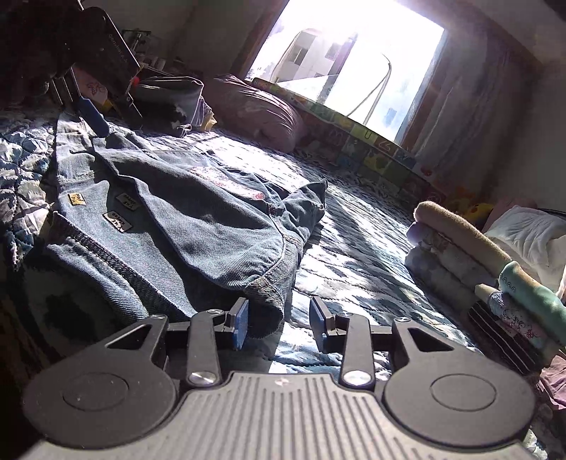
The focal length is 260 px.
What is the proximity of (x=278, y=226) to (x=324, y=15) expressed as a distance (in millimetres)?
2232

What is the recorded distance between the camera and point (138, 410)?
41mm

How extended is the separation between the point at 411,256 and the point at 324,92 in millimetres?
1635

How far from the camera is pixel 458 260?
16.77 inches

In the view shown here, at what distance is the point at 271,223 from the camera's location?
25.1 centimetres

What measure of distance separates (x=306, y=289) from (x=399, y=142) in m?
1.839

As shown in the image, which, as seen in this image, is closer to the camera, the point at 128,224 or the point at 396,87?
the point at 128,224

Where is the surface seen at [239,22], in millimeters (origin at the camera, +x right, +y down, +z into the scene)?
(-331, -1821, 1653)

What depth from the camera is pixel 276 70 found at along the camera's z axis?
5.640ft

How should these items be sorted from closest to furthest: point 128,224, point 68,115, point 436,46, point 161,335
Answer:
point 161,335, point 128,224, point 68,115, point 436,46

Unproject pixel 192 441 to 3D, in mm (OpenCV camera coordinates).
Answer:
(-16, 38, 36)

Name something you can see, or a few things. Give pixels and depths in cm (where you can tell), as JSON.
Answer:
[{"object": "jeans", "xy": [169, 212], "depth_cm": 22.5}, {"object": "bright window", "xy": [346, 60]}]

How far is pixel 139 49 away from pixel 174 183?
1945 millimetres

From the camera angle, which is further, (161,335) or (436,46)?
(436,46)

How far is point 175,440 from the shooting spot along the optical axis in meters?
0.036

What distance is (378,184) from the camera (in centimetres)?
179.7

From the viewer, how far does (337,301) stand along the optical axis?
25.2 centimetres

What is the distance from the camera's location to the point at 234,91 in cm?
128.7
